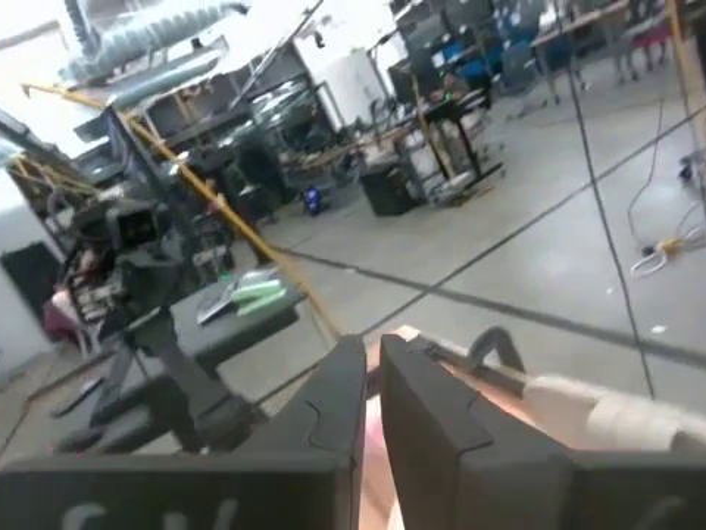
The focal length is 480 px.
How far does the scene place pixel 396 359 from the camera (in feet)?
0.32

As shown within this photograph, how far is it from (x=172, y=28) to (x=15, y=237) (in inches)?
116.22

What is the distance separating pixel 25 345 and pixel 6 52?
10.502 feet

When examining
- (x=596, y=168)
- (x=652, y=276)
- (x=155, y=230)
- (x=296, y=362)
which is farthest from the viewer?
(x=596, y=168)

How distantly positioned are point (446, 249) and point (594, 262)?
4.104 feet

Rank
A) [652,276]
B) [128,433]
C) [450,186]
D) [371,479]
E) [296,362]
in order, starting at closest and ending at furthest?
[371,479], [128,433], [652,276], [296,362], [450,186]

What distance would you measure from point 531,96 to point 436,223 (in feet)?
9.70

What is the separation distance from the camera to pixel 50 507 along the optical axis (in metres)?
0.03

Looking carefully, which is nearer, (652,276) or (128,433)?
(128,433)

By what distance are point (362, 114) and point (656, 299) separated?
4.45 metres

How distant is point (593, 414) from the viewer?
1.525 feet

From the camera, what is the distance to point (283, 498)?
0.04m

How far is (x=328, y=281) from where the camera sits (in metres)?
4.26

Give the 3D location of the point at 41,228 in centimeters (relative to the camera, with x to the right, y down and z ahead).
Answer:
(-359.0, -41.7, 533.0)

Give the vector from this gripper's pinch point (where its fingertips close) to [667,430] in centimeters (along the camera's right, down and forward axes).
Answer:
(26.0, 12.1, 30.4)

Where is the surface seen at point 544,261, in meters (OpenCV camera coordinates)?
(1.146, -0.021, 2.913)

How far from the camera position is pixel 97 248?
547 millimetres

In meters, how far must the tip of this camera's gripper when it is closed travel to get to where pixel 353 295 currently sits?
3.62

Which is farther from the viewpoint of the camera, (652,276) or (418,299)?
(418,299)

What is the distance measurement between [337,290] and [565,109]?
3.94 m

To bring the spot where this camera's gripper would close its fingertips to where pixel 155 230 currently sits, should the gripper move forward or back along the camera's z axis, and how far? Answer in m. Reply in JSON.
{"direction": "forward", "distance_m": 0.434}

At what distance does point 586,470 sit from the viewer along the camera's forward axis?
4.1cm

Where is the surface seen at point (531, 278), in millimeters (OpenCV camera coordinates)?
(1024, 81, 2795)

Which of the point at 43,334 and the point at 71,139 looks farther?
the point at 43,334

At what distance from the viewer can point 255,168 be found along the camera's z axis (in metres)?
6.06

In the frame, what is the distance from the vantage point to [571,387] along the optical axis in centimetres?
52.7

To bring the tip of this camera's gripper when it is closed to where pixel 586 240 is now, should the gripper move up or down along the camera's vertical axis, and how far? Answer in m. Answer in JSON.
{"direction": "up", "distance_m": 0.164}
